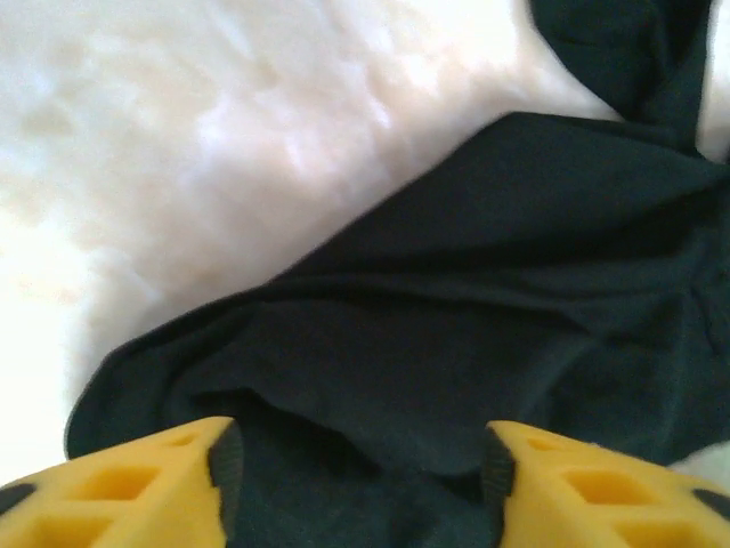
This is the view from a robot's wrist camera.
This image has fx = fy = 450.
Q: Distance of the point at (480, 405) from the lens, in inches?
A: 7.7 in
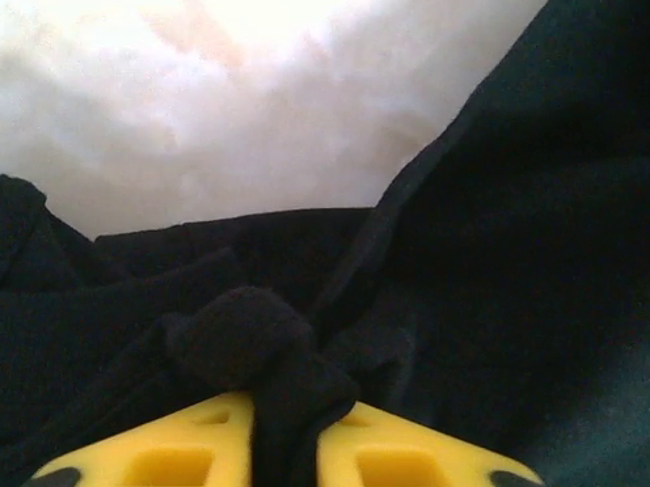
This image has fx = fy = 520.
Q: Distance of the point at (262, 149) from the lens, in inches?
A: 5.6 in
